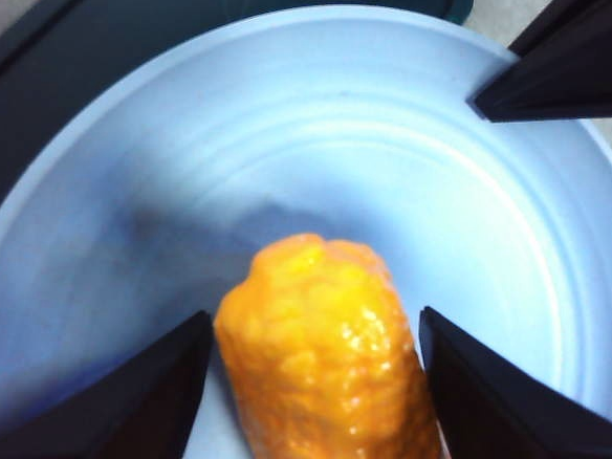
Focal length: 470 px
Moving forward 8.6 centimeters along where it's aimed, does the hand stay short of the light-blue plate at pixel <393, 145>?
No
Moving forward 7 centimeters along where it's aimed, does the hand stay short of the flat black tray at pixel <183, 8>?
Yes
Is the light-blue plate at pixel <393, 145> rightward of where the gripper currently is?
Yes
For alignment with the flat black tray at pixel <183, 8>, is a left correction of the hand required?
Yes
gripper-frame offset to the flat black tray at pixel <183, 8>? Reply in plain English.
The TCP reaches the flat black tray at pixel <183, 8> after a tool-frame translation of 0.068 meters left, 0.081 meters up and 0.156 meters forward.
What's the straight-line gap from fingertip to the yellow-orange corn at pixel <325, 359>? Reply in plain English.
The yellow-orange corn at pixel <325, 359> sits 0.023 meters from the gripper's fingertips.
